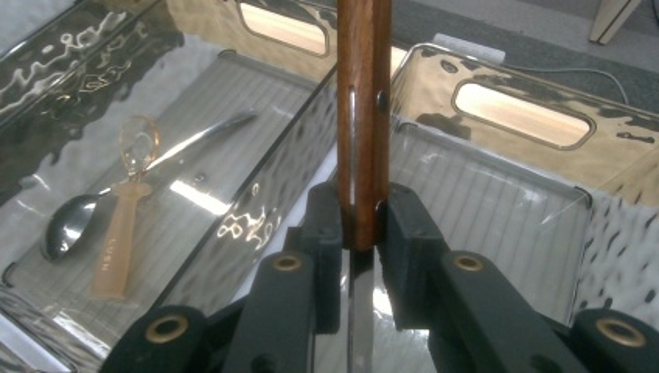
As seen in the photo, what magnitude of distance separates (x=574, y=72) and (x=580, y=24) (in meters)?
0.282

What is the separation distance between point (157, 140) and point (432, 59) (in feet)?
0.691

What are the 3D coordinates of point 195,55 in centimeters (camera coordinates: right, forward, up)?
(-11.9, 30.0, 11.7)

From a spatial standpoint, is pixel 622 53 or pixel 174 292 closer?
pixel 174 292

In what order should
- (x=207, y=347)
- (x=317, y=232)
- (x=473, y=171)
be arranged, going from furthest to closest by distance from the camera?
(x=473, y=171)
(x=317, y=232)
(x=207, y=347)

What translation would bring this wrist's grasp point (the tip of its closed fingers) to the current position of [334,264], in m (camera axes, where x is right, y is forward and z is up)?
(-0.008, -0.037, -0.011)

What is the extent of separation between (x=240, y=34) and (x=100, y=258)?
0.215 m

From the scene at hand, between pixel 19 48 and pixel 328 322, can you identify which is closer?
pixel 328 322

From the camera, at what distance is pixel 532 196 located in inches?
9.49

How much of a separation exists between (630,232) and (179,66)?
33.7 cm

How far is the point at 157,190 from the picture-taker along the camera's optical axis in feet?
0.833

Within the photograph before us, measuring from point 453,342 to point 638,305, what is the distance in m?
0.150

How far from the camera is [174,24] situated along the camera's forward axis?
26.9 centimetres

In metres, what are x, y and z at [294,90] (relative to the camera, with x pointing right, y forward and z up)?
(-0.030, 0.299, 0.085)

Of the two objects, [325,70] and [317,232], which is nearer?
[317,232]

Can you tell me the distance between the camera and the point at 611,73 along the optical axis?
1.190m

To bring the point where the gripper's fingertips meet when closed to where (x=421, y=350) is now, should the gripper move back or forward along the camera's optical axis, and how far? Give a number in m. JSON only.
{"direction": "forward", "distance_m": 0.084}

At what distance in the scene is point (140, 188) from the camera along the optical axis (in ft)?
0.772

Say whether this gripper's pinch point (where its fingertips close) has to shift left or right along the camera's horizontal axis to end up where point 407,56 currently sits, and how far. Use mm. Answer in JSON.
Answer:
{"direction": "right", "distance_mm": 41}

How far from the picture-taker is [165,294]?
0.145 meters

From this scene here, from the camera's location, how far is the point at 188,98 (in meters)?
0.298

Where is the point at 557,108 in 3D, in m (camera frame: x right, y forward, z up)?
(0.138, 0.203, 0.048)

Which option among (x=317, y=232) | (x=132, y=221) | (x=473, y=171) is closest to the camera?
(x=317, y=232)

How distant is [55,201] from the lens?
24.0 cm

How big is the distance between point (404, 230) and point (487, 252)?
0.175 m

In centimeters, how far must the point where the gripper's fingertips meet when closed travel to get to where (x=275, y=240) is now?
13.0

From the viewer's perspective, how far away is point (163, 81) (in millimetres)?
281
